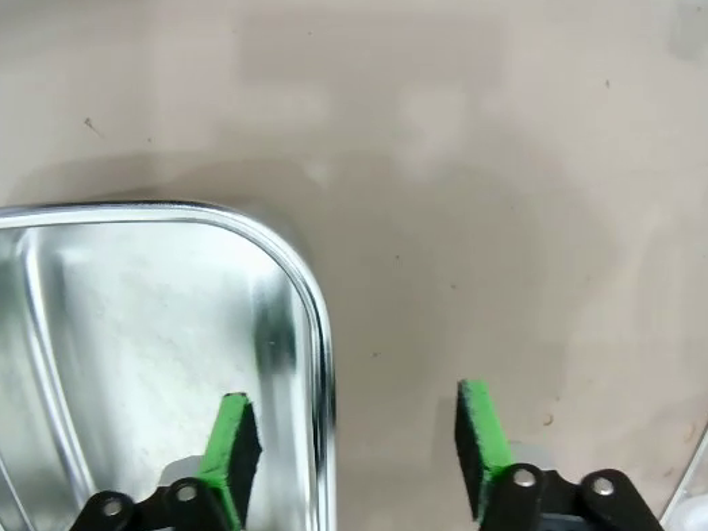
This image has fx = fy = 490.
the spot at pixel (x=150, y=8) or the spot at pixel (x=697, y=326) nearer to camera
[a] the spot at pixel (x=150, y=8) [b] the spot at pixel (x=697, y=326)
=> a
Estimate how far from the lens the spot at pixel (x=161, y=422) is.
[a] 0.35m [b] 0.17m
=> b
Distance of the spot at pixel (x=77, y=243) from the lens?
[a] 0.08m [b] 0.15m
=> b
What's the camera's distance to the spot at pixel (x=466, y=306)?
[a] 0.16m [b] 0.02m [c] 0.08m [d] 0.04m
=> a
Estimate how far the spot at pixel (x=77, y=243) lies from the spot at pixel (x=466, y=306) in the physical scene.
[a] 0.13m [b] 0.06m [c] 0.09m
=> a
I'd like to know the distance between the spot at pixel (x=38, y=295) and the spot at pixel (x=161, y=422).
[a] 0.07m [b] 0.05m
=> a
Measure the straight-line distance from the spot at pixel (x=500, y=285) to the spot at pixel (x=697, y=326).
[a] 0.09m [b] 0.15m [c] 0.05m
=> a
